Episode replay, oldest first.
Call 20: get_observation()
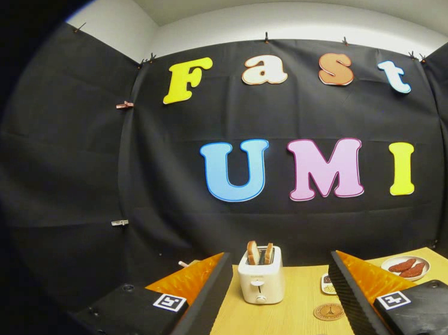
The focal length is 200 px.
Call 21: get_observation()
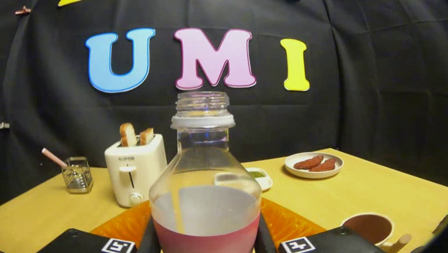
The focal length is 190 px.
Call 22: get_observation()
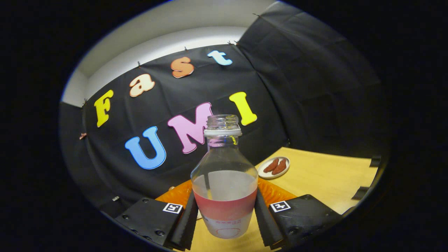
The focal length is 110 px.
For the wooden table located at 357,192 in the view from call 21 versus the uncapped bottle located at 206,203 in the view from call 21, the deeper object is the wooden table.
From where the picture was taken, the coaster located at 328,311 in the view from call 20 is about 33.3cm away.
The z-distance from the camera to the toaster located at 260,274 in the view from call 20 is 43.7cm.
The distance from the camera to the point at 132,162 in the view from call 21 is 34.6cm.
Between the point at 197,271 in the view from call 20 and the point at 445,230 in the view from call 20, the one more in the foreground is the point at 197,271 in the view from call 20.
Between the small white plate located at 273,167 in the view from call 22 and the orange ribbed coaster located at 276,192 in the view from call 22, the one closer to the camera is the orange ribbed coaster.
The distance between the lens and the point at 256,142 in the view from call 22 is 90.5cm.
